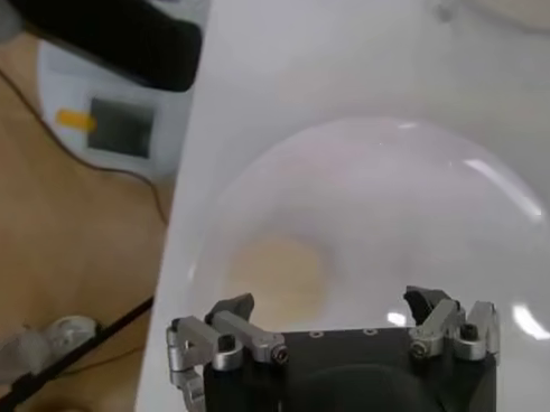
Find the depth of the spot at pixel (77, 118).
Maybe 92.9 cm.
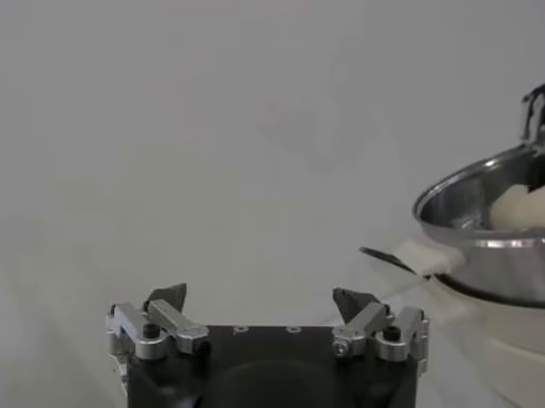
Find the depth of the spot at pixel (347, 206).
Maybe 69.2 cm.
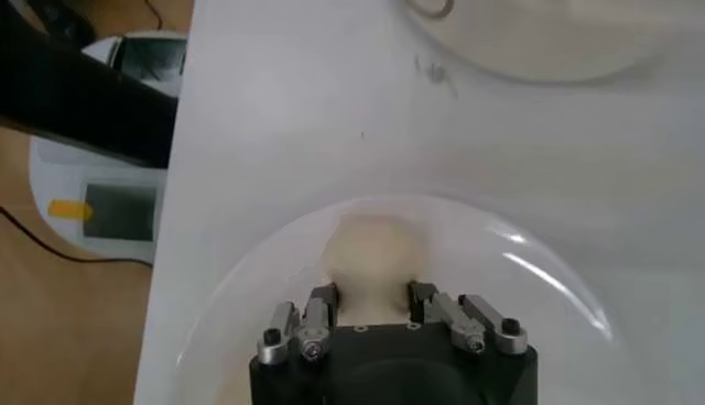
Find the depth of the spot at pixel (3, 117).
Maybe 55.9 cm.
